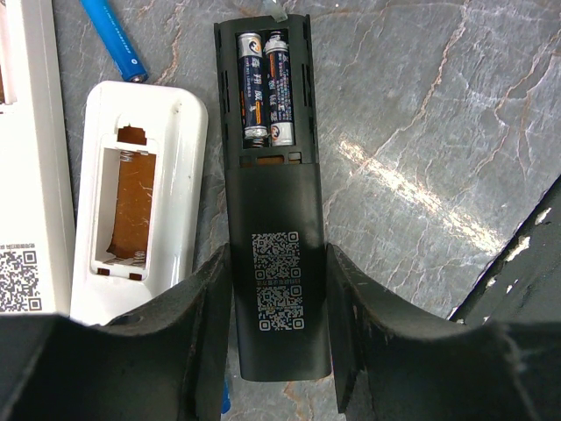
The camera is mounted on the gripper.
[INFO] TCP lateral offset to the blue battery @ [103, 19] (centimeters): left by 7.4
[INFO] the blue battery @ [103, 19] forward offset from the gripper tips along the approach axis (centimeters): 7.3
